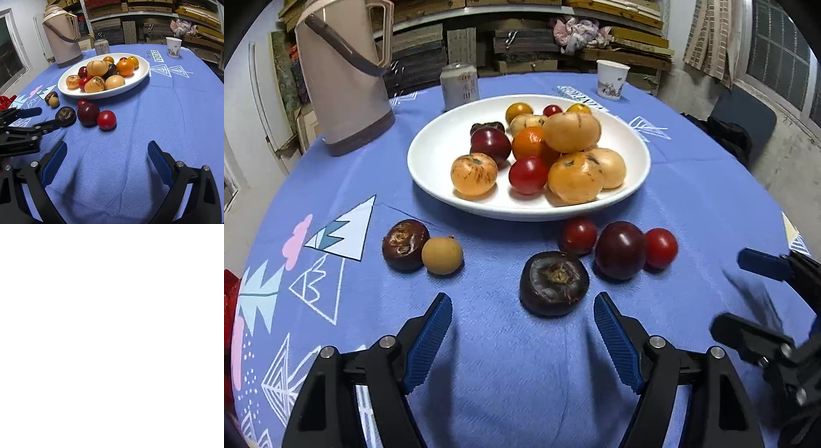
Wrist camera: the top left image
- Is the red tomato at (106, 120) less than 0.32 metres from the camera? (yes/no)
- yes
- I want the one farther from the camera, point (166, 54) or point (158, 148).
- point (166, 54)
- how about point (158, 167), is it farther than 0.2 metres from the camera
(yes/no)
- no
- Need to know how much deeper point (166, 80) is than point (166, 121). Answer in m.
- 0.081 metres
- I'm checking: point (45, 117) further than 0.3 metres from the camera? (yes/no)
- no
